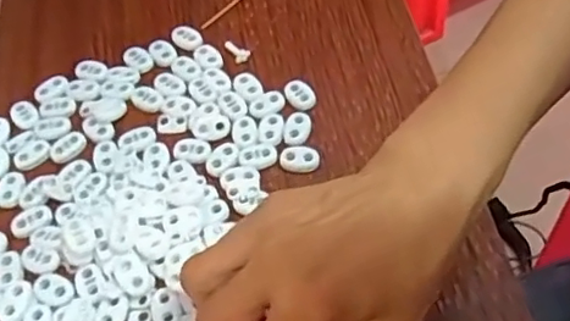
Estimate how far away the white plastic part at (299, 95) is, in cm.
42.3
